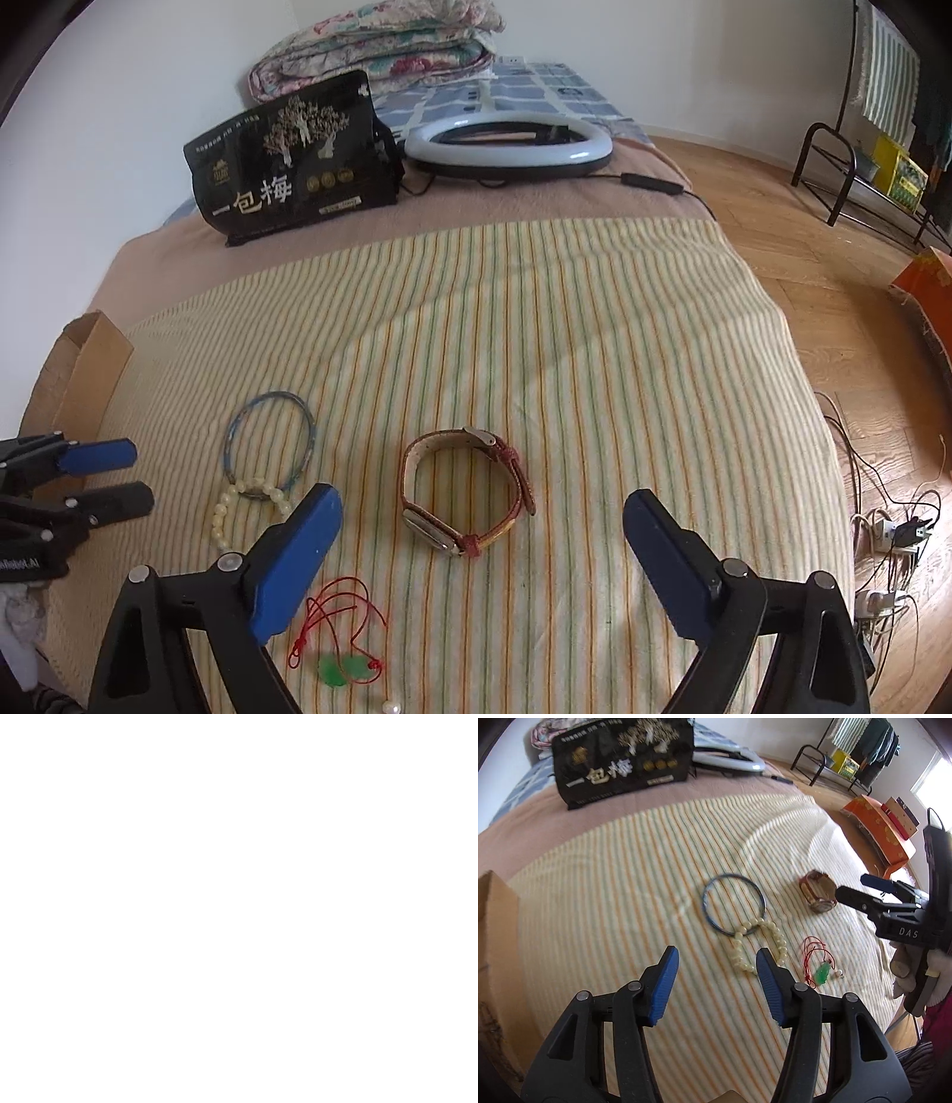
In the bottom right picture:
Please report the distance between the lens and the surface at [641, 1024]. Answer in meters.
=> about 0.061 m
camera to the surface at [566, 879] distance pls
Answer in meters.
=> about 0.159 m
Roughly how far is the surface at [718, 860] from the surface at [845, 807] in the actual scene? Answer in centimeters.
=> about 167.1 cm
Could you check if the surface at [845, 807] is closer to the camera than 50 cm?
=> no
